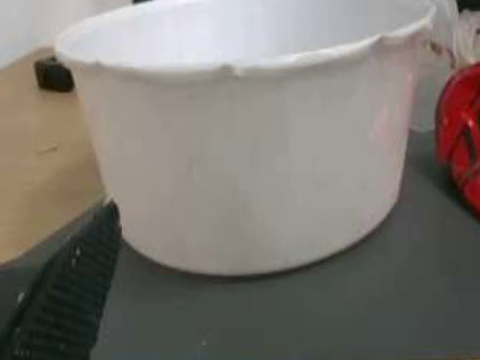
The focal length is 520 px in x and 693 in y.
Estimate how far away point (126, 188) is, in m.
0.289
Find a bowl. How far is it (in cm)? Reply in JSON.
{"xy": [248, 107], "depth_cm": 24.6}
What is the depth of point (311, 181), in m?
0.270
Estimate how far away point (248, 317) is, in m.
0.269
